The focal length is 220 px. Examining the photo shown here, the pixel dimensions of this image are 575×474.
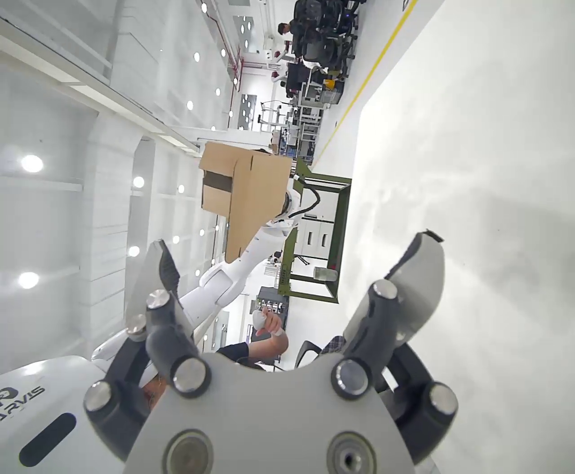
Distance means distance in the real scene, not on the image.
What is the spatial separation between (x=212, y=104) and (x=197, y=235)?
392.0 cm

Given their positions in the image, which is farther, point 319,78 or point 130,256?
point 130,256

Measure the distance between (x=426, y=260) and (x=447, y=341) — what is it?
0.754 ft

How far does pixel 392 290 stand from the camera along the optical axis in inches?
3.06

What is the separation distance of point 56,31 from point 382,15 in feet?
14.440

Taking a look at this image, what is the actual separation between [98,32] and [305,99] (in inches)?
151.90

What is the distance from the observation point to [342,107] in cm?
406.2

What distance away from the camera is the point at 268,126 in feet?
20.717

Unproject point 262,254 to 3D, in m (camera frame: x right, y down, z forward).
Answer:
(-0.041, 0.061, 0.573)

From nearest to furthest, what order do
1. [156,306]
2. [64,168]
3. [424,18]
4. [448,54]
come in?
[156,306]
[448,54]
[424,18]
[64,168]

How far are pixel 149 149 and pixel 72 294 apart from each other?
3133mm

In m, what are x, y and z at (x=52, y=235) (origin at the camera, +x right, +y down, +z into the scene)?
(-3.515, 0.051, 3.221)

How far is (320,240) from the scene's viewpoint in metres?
1.877

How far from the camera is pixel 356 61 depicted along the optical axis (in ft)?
11.452

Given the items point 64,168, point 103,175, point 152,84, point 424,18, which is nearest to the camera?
point 424,18

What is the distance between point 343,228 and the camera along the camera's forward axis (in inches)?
52.87

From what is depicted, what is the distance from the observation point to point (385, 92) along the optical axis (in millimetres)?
460

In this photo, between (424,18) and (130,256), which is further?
(130,256)

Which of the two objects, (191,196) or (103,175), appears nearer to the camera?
(103,175)

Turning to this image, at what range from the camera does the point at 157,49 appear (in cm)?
405.9

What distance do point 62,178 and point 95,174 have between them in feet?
1.527

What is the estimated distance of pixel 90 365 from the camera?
0.341 m

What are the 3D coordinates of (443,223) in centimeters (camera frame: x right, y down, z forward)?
(20.8, -1.0, 25.6)
